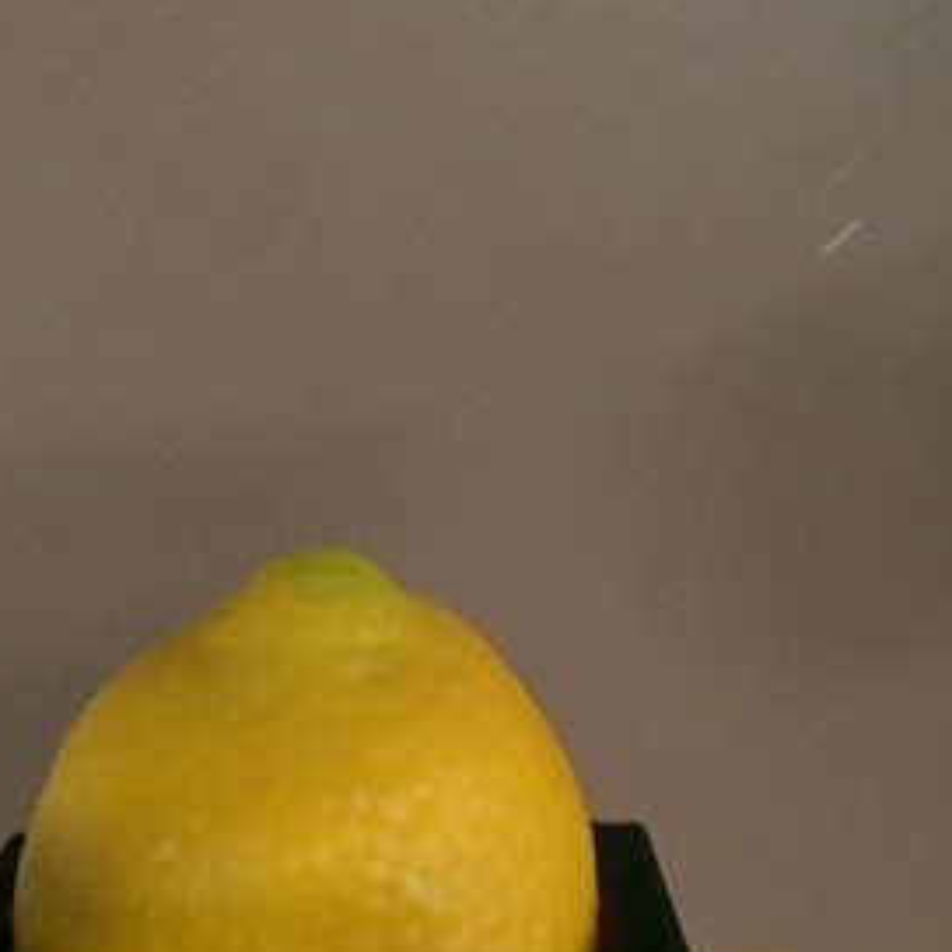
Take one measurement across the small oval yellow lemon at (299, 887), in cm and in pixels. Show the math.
Real size ~ 5.6 cm
Opposite edges: (19, 887), (596, 887)
Size in the image = 596 - 19 = 577 px
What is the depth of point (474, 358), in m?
0.311
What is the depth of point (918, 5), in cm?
30.4
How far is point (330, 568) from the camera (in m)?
0.141
